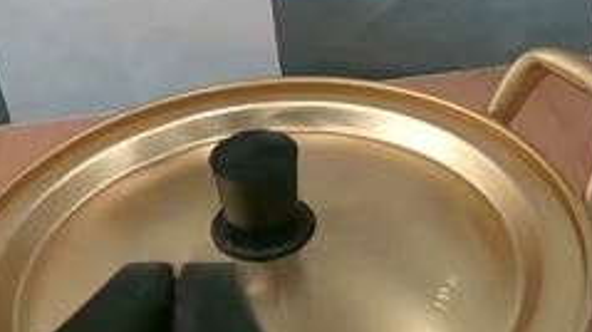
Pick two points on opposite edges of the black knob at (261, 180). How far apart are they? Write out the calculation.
Physical size ≈ 3.2 cm
Edges: (260, 129), (264, 258)
Apparent size = √((264 - 260)² + (258 - 129)²) = 129 px
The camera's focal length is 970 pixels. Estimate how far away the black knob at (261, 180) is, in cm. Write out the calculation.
Depth = focal length · physical size / apparent size = 970 · 3.2 / 129 = 24.1 cm
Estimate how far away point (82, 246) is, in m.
0.27
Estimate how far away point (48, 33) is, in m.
0.49
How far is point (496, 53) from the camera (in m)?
0.47
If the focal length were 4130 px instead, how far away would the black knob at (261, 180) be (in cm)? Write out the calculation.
Depth = focal length · physical size / apparent size = 4130 · 3.2 / 129 = 102.4 cm
